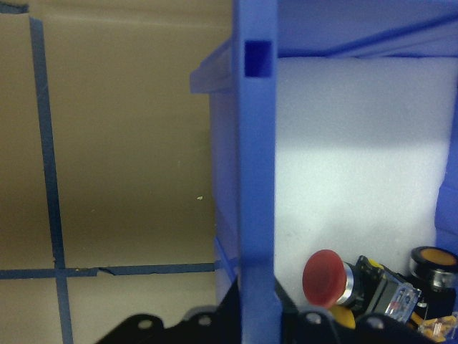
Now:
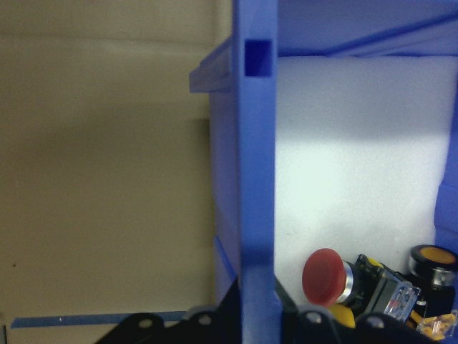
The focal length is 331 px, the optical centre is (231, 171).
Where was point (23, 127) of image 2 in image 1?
out of view
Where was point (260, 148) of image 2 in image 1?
moved
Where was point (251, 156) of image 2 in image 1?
moved
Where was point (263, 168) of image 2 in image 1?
moved
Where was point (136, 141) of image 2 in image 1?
out of view
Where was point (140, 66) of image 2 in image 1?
out of view
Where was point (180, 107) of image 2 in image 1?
out of view
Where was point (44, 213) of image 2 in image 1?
out of view
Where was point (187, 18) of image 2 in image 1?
out of view
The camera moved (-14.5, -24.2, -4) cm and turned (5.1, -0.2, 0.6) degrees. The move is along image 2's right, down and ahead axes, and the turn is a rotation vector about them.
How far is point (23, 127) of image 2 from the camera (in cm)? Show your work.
Match in image 1: out of view, so can't triangulate
Estimated depth ~ 26.8 cm
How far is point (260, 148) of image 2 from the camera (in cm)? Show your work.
Match in image 1: it moved, so can't triangulate
Estimated depth ~ 9.0 cm
